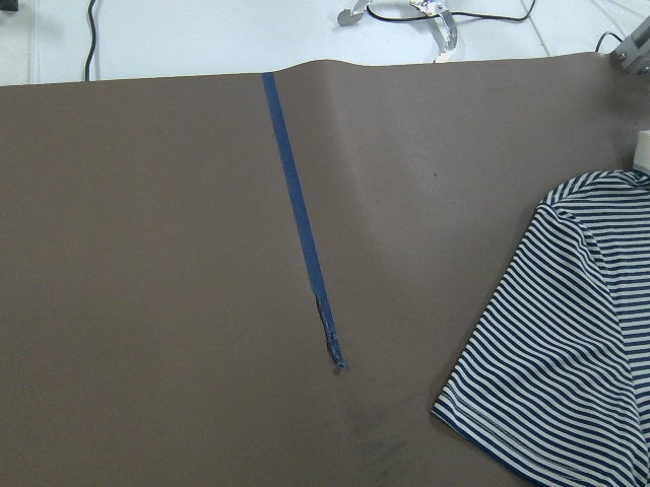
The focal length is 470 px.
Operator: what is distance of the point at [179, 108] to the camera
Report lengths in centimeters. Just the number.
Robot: 37
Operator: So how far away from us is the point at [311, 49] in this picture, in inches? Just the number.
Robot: 22
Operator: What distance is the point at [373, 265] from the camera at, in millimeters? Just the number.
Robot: 355
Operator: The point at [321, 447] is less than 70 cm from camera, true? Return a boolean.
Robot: True
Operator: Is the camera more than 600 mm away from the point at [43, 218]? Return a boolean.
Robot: False
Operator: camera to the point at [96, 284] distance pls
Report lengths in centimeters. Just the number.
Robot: 31
